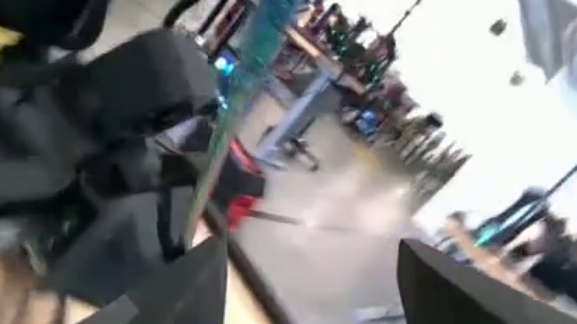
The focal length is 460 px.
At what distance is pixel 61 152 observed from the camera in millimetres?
174

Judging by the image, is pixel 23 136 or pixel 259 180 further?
pixel 259 180

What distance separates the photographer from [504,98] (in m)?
4.230

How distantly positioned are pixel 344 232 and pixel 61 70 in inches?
136.76

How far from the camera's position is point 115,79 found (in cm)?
19.0

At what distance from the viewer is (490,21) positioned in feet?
13.673

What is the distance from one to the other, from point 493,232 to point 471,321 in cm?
268.9

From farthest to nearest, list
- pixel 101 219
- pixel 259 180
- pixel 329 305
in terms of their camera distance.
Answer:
1. pixel 329 305
2. pixel 259 180
3. pixel 101 219

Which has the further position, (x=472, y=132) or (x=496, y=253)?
(x=472, y=132)

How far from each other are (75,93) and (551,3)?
183.49 inches

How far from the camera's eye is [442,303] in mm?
83

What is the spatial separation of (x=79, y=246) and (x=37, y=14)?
11.0 cm

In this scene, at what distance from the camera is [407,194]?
456.3 cm

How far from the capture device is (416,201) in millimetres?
4512

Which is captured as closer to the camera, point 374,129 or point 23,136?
point 23,136

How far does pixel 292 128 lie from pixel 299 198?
1.904ft

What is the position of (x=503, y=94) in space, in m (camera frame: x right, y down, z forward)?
(1.945, -0.608, 4.232)

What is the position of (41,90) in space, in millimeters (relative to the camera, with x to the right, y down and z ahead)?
(-105, -30, 190)

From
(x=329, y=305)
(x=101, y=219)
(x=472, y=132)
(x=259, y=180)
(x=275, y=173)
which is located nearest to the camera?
(x=101, y=219)

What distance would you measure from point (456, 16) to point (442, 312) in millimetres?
4599

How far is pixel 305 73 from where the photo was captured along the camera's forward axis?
3.734 m

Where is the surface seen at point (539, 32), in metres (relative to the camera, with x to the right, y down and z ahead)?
(2.183, -1.120, 4.080)

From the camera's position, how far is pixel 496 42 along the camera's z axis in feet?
13.767
